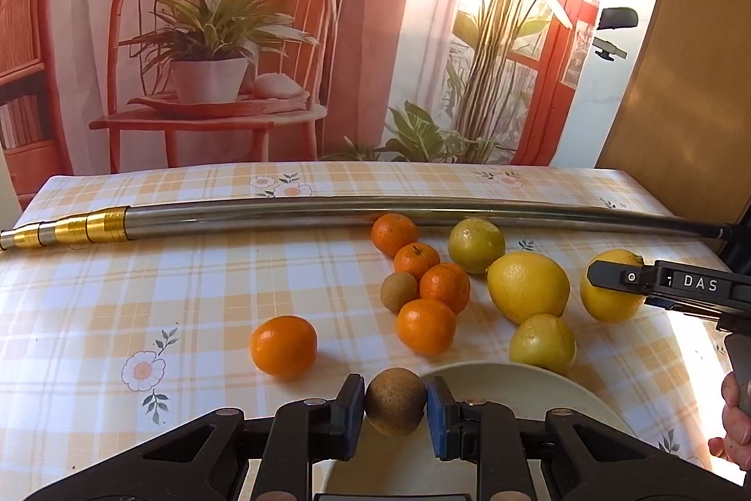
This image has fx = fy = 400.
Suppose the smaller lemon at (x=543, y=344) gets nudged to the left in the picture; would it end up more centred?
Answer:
yes
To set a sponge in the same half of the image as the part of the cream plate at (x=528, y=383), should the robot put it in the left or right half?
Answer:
right
